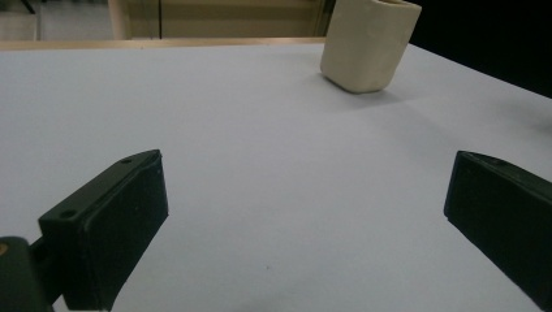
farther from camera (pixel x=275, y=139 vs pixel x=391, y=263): Pixel x=275, y=139.
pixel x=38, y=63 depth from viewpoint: 0.297 meters.
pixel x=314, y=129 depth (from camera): 0.285 meters.
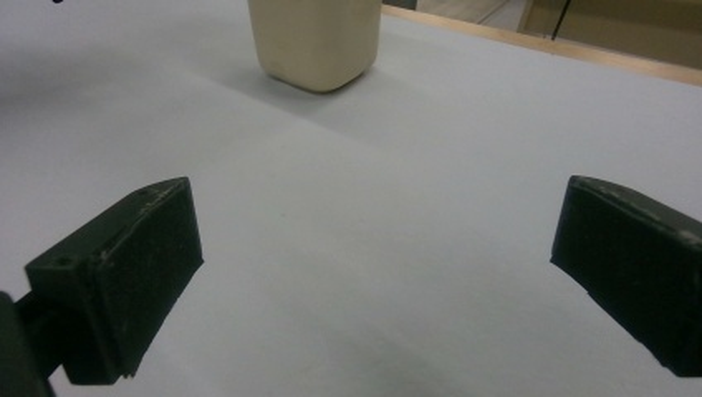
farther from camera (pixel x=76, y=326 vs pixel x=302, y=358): Pixel x=302, y=358.
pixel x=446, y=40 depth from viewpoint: 0.366 meters.
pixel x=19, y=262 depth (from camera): 0.167 meters.
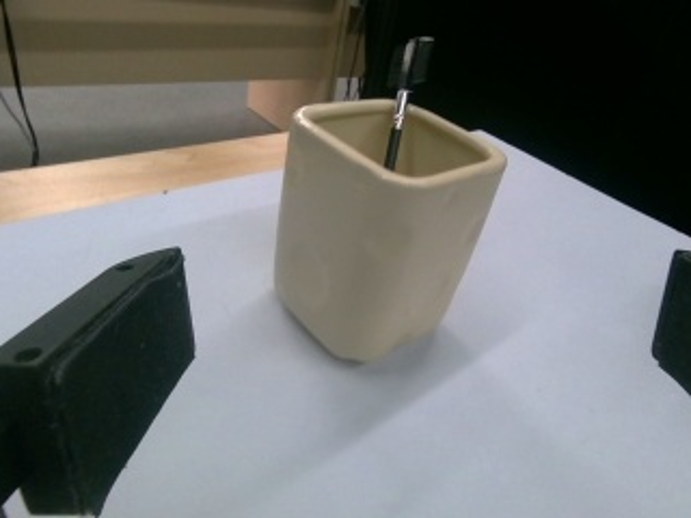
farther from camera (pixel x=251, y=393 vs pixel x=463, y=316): Pixel x=463, y=316.
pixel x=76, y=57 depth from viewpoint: 1.275 meters.
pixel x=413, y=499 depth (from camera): 0.192 meters.
